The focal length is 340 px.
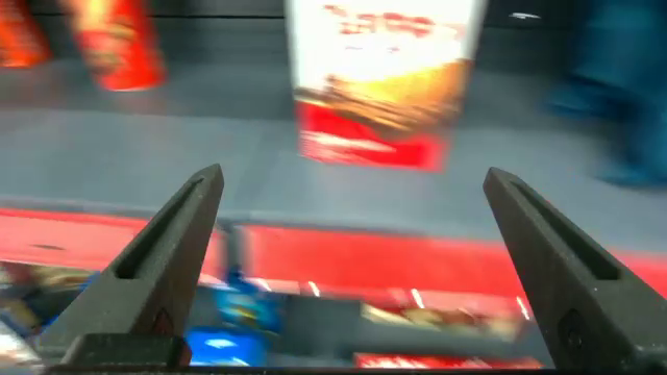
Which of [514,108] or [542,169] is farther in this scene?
[514,108]

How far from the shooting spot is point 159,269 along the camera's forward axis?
76 millimetres

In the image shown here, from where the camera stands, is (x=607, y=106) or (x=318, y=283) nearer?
(x=318, y=283)

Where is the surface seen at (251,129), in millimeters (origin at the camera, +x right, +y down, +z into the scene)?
(-73, -51, 310)

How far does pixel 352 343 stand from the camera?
1.876 ft

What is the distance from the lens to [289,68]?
0.43 meters

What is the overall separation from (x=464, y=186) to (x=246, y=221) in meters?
0.15

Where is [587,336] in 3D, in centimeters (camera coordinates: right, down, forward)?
(5.5, 3.2, 7.4)

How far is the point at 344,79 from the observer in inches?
8.66

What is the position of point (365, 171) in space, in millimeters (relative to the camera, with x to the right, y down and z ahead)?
(24, -11, 257)

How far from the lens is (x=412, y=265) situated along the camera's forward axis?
0.21 metres

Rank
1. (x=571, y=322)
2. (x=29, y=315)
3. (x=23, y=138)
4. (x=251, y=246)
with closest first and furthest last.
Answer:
(x=571, y=322), (x=251, y=246), (x=23, y=138), (x=29, y=315)

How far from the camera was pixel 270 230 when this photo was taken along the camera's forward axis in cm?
21.6

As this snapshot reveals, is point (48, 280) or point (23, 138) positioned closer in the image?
point (23, 138)

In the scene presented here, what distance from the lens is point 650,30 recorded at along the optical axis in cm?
27.9

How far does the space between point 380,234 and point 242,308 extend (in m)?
0.39

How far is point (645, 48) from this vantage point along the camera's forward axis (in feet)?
0.94

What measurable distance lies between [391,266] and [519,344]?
50.4cm

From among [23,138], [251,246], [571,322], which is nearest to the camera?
[571,322]

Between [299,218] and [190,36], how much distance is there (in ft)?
1.13

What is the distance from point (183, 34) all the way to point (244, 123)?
0.21 m

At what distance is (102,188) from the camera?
0.24m

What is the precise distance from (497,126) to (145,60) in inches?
14.52
